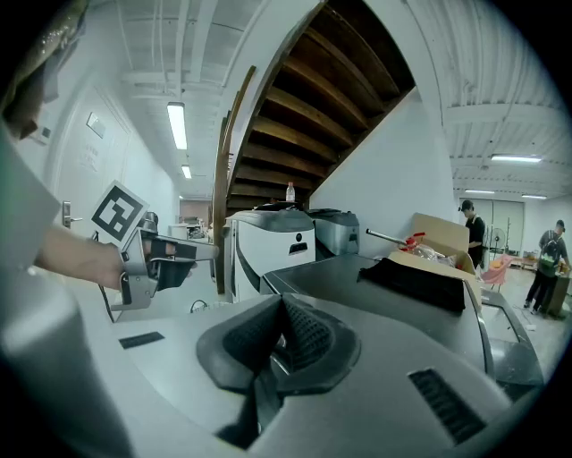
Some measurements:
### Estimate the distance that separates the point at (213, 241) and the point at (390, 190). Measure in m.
2.088

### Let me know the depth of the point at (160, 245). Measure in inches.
5.6

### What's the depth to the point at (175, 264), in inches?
6.7

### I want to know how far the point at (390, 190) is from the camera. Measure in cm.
118.9

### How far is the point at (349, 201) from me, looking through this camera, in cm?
156.4

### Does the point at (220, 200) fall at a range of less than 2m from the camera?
yes

